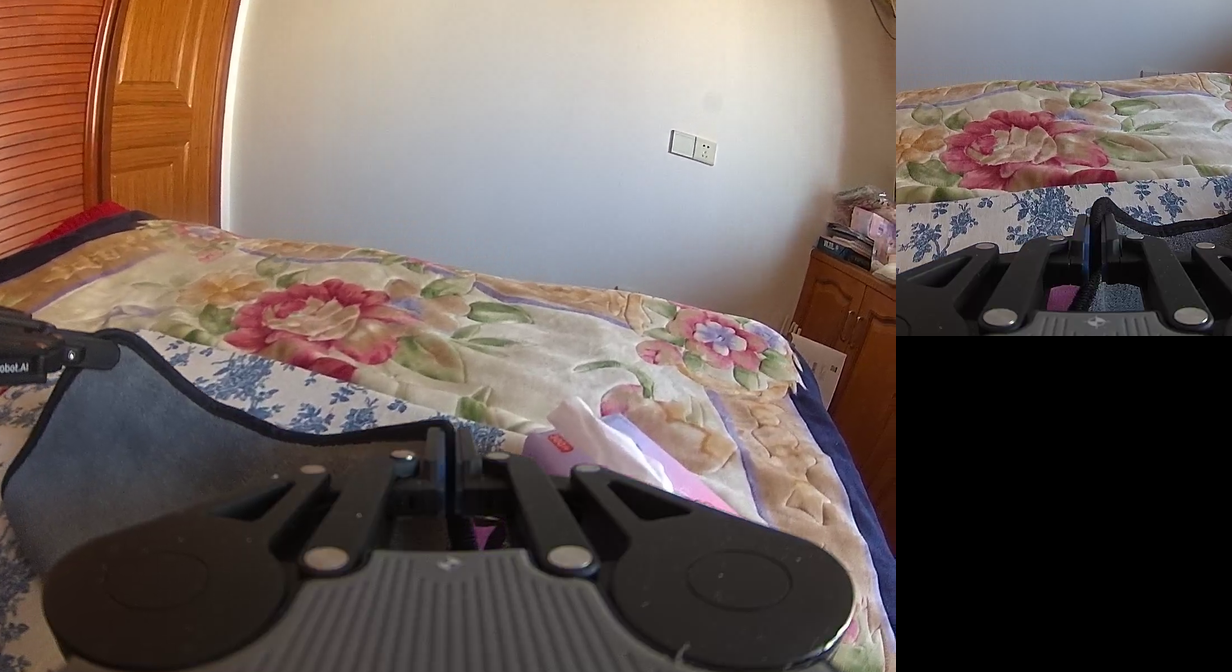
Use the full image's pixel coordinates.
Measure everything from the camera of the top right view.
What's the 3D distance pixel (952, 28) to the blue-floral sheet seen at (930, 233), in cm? 128.4 centimeters
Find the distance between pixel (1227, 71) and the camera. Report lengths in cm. 150.4 centimeters
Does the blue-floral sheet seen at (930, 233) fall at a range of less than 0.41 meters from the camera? yes
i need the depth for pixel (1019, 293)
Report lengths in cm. 7.1 centimeters
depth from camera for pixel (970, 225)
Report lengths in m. 0.318 meters
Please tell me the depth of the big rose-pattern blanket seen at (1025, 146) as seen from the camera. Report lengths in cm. 51.1 centimeters
